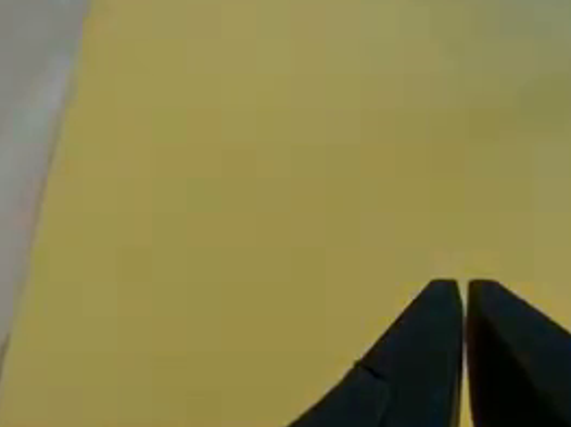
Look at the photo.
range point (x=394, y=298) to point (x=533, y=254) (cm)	6
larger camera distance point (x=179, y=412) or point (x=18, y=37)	point (x=18, y=37)
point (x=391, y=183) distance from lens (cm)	27
